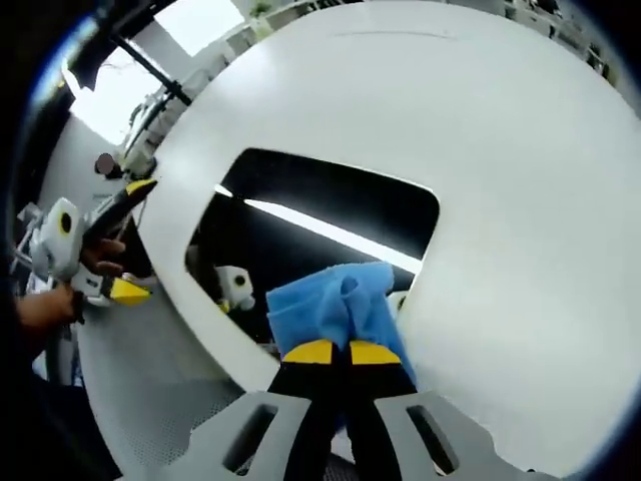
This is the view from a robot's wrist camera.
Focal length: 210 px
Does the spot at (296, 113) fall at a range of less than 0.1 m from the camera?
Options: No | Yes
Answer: No
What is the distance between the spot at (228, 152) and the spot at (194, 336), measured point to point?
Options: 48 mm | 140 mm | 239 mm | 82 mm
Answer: 239 mm
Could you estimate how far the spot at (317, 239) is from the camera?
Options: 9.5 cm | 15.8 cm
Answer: 15.8 cm
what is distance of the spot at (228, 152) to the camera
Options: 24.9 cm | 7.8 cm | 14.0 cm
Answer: 24.9 cm
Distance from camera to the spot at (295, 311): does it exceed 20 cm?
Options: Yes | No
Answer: No
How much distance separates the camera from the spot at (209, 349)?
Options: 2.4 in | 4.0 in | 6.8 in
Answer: 6.8 in
